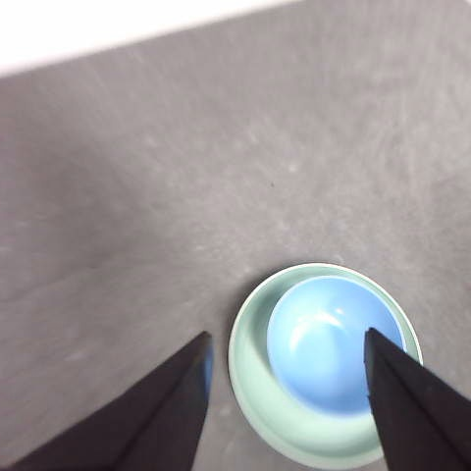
Are my jaws positioned on the right of the blue bowl at column 320, row 319?
No
which way from the green plate at column 323, row 441 are the jaws in the image, right or left?
left
In the direction the gripper is pointing, would moving 13 cm leave the fingertips short of the green plate at column 323, row 441?
Yes
